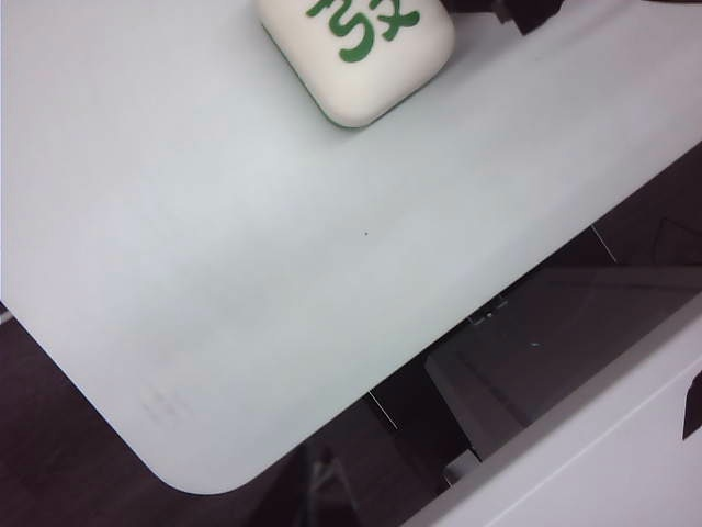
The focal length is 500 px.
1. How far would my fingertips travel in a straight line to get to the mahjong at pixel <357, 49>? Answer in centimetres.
I estimate 24.0 centimetres.
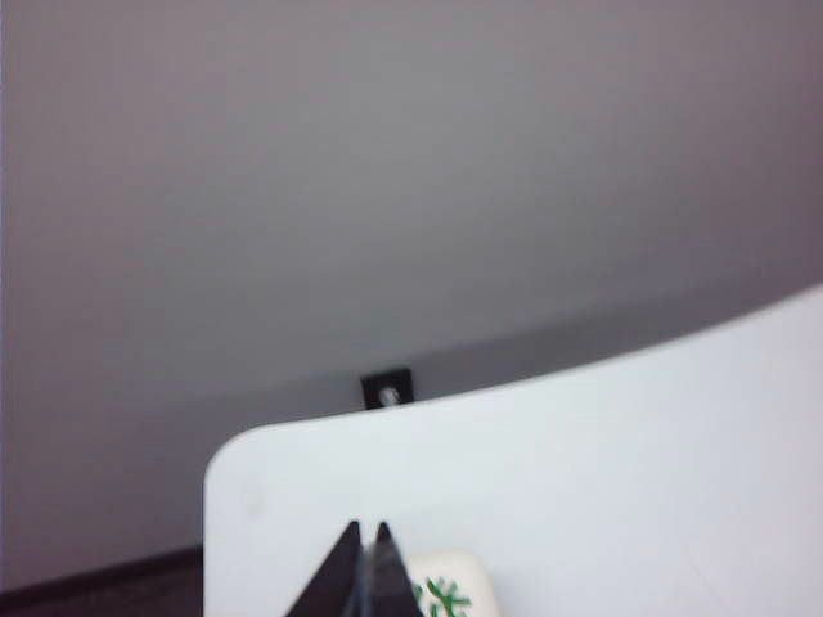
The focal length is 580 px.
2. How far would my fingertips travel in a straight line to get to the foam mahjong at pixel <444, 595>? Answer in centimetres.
I estimate 29.3 centimetres.
